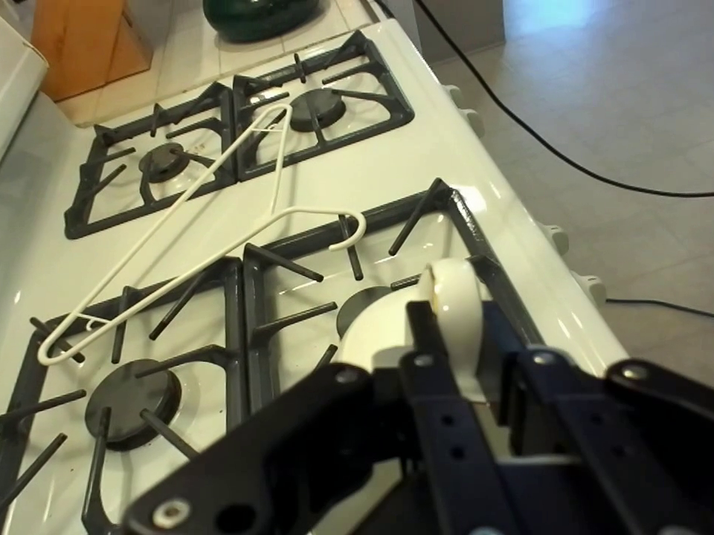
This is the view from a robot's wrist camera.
Q1. Hey, which is nearer the camera, the spot at pixel [624, 296] or the spot at pixel [119, 307]?
A1. The spot at pixel [119, 307], it seems.

Q2. Hey, which is nearer the camera, the spot at pixel [712, 221] or the spot at pixel [372, 238]?
A2. The spot at pixel [372, 238], it seems.

Q3. Hey, which is nearer the camera, the spot at pixel [571, 493] or the spot at pixel [666, 232]?
A3. The spot at pixel [571, 493], it seems.

Q4. Depth to the spot at pixel [645, 190], please.
A4. Approximately 1.84m.

